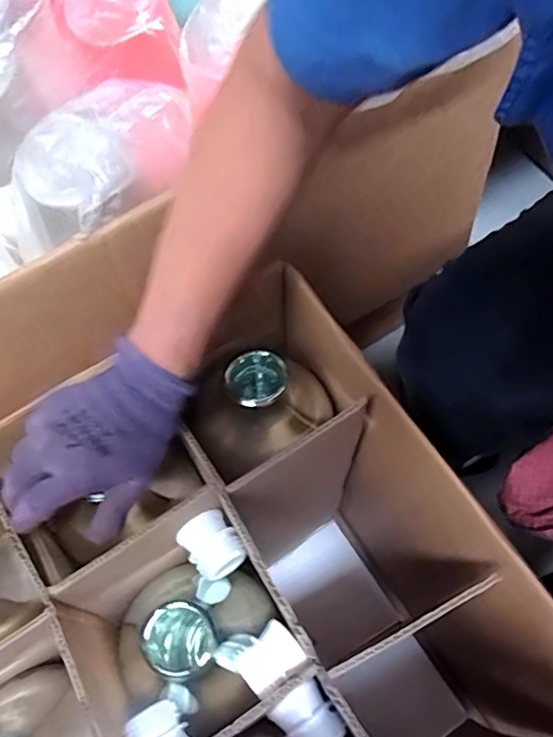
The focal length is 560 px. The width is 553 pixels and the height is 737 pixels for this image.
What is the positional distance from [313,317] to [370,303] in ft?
0.689

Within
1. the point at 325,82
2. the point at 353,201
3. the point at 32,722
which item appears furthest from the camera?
the point at 353,201

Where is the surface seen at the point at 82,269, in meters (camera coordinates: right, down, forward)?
(-0.146, -0.069, 0.432)

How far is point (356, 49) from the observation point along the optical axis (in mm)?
310

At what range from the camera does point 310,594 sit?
26.10 inches

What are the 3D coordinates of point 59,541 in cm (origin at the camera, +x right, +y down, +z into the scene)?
(-19.2, 15.4, 46.2)

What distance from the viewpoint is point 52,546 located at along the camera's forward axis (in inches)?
18.23

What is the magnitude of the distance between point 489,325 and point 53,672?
417 mm

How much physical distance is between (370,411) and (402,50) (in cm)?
24.6

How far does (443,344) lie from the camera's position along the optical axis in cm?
38.2

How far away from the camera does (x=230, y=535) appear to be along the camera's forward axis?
409 mm

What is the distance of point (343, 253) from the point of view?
1.990 ft

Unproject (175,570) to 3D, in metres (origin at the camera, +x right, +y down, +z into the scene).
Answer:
(-0.086, 0.173, 0.446)

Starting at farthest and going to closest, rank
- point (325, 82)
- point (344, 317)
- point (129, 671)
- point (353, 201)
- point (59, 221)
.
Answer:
1. point (344, 317)
2. point (353, 201)
3. point (59, 221)
4. point (129, 671)
5. point (325, 82)

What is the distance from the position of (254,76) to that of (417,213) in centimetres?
31.8

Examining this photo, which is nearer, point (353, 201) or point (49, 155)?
point (49, 155)

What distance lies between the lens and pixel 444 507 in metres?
0.428

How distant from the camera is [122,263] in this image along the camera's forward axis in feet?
1.470

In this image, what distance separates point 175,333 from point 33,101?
0.318 meters

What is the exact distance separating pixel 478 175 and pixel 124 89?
35.7cm

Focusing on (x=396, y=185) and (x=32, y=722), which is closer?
(x=32, y=722)

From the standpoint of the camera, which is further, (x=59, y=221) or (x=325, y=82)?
(x=59, y=221)

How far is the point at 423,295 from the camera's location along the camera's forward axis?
400 millimetres
